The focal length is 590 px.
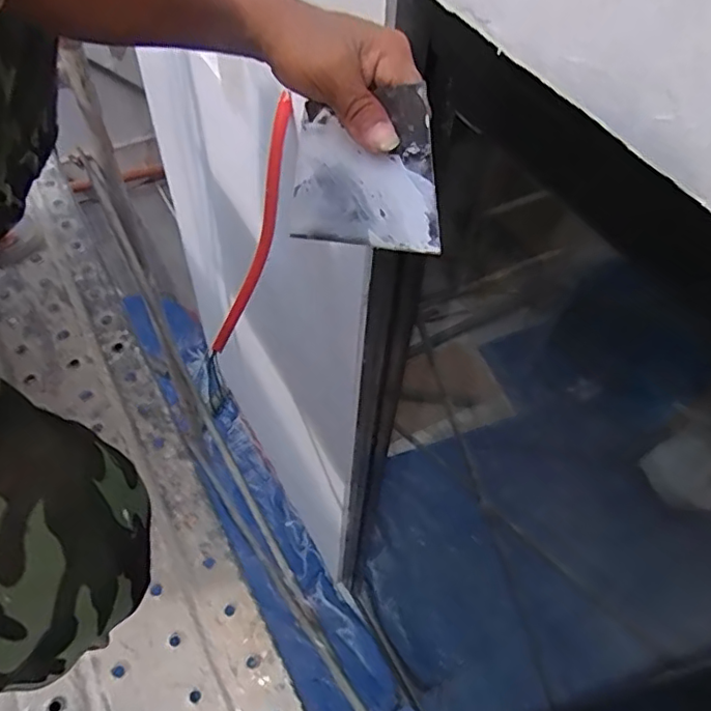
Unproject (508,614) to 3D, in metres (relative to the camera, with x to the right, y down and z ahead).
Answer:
(0.605, 1.023, 2.324)

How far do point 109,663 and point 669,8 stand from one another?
0.630 m

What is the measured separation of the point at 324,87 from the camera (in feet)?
1.159

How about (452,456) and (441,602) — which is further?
(452,456)

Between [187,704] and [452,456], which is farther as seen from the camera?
[452,456]

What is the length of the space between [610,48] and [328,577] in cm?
241.6

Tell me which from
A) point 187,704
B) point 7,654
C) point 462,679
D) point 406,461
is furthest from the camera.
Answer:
point 406,461

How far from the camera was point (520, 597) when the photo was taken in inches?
93.31

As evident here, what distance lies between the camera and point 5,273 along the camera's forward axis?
80.9 cm

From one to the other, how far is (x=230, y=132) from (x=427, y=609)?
195.0 cm

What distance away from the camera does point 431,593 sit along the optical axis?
7.941ft

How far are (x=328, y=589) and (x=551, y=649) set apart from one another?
2.926ft

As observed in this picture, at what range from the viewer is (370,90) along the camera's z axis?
36.9 cm

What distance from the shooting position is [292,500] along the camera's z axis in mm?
2735

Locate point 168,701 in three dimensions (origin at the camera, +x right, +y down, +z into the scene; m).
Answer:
(-0.161, 0.297, 0.505)

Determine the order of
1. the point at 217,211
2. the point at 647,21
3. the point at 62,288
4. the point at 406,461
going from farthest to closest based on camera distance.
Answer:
the point at 406,461
the point at 217,211
the point at 62,288
the point at 647,21

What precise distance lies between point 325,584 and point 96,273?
1.979 m

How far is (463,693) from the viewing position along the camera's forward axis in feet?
6.922

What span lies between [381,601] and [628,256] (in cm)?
222.1

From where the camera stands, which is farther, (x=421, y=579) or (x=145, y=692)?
(x=421, y=579)

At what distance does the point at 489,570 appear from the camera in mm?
2465

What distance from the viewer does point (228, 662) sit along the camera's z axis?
52.6 cm

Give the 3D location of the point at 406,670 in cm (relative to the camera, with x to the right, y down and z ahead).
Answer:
(19.4, 119.0, 222.3)
